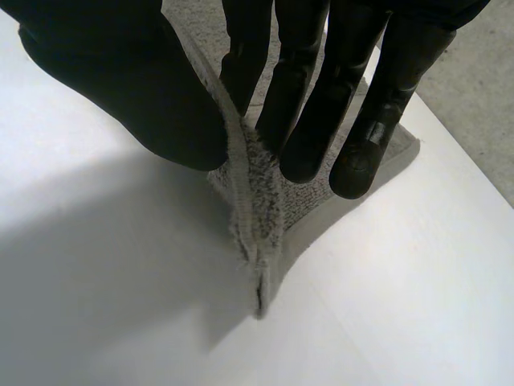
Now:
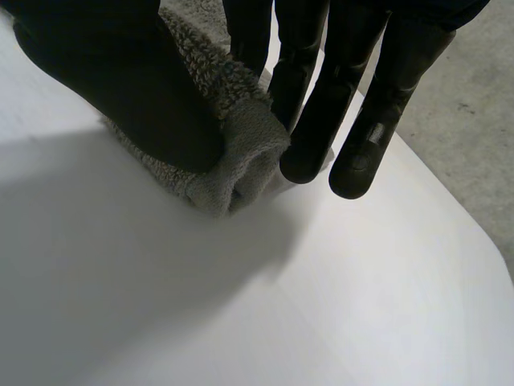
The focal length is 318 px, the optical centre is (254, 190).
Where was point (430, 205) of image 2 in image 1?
[494, 231]
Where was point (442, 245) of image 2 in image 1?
[503, 275]
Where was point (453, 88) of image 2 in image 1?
out of view
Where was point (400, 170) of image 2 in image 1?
[464, 195]
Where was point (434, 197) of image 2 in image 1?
[498, 221]
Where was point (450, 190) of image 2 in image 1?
out of view
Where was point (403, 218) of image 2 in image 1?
[464, 248]
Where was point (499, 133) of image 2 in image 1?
out of view
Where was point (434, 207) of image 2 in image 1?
[498, 232]
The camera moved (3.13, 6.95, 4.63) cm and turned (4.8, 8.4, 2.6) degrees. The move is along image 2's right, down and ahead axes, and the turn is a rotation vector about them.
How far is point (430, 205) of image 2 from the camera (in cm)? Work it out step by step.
In image 1: (494, 231)
Lens distortion: small
Without the rotation = (494, 231) rotated by (-4.8, -8.4, -2.6) degrees = (432, 244)
Disparity in y = 244 − 205 = 39 px
Pixels from centre = 244 − 190 = 54 px
Depth = (focal length × move down − pixels from centre × move ahead) ÷ disparity = (318 × 6.95 − 54 × 4.63) ÷ 39 = (2210.1 − 250.02) ÷ 39 = 1960.08 ÷ 39 = 50.3 cm
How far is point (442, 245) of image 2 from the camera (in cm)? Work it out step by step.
In image 1: (503, 275)
Lens distortion: small
Without the rotation = (503, 275) rotated by (-4.8, -8.4, -2.6) degrees = (443, 285)
Disparity in y = 285 − 245 = 40 px
Pixels from centre = 285 − 190 = 95 px
Depth = (focal length × move down − pixels from centre × move ahead) ÷ disparity = (318 × 6.95 − 95 × 4.63) ÷ 40 = (2210.1 − 439.85) ÷ 40 = 1770.25 ÷ 40 = 44.3 cm
